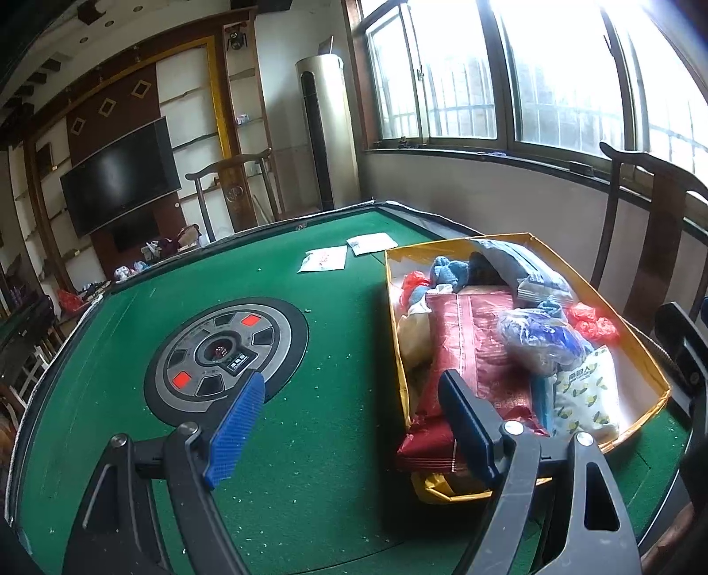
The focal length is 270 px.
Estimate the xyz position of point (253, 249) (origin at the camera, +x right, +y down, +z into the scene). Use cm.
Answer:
(-22.1, -11.2, 58.4)

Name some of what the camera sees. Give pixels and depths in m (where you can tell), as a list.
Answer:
- red fabric pack [478,354]: 0.162 m
- lemon-print tissue pack [584,398]
- yellow cardboard box [646,354]
- green table [310,487]: 0.156 m
- round control panel [226,354]: 0.288 m
- blue towel [449,272]: 0.285 m

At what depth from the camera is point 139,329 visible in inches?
14.15

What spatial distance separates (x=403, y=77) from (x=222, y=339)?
7.030 feet

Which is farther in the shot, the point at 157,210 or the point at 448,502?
the point at 157,210

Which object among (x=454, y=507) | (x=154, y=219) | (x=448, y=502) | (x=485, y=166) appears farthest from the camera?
(x=154, y=219)

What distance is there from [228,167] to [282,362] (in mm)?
1313

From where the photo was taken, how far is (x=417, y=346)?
0.219 m

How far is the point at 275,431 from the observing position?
200 millimetres

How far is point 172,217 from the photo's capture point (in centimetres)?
209.3

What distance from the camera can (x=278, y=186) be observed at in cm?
222.1

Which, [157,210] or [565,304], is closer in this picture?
[565,304]

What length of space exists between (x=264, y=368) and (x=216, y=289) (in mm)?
246

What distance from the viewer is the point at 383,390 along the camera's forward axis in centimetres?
22.5

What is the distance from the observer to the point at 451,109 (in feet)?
4.202

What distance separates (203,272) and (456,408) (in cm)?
56.0

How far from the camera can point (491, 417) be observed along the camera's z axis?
0.075 meters

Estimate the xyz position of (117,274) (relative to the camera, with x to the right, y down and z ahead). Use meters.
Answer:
(-2.264, -0.241, 1.928)
